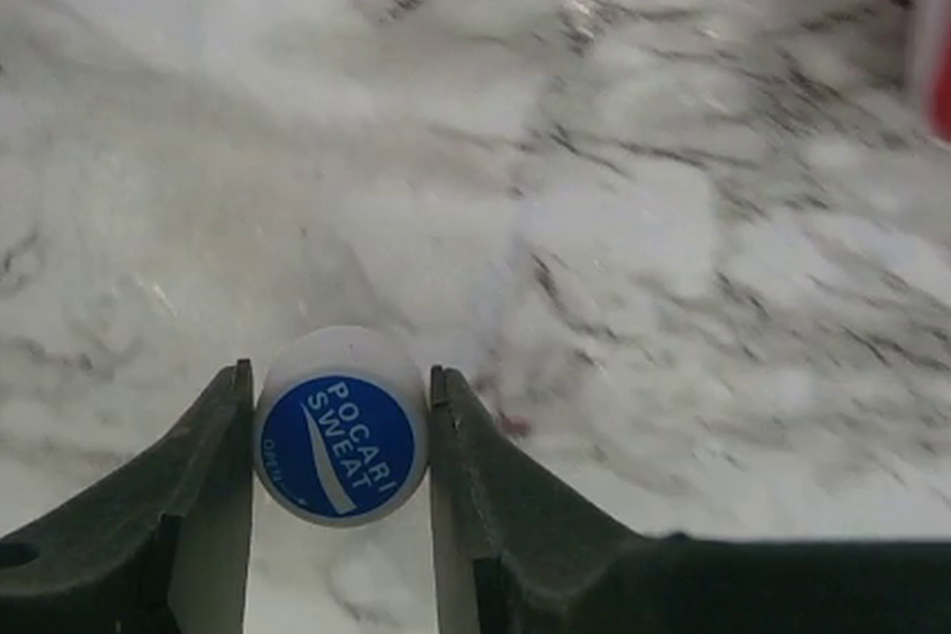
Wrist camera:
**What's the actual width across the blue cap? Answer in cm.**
approximately 2.6 cm

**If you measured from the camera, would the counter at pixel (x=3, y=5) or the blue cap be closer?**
the blue cap

